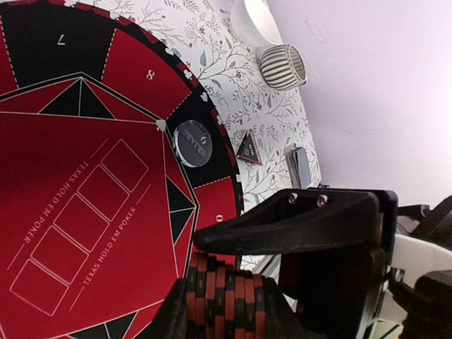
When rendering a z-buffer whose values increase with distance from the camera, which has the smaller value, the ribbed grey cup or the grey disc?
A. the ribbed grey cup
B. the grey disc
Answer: B.
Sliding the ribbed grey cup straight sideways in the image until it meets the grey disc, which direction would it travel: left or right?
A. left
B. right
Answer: A.
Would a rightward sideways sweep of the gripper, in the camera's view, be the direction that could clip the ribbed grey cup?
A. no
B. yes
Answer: B.
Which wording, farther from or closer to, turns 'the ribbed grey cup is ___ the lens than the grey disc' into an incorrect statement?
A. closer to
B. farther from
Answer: A.
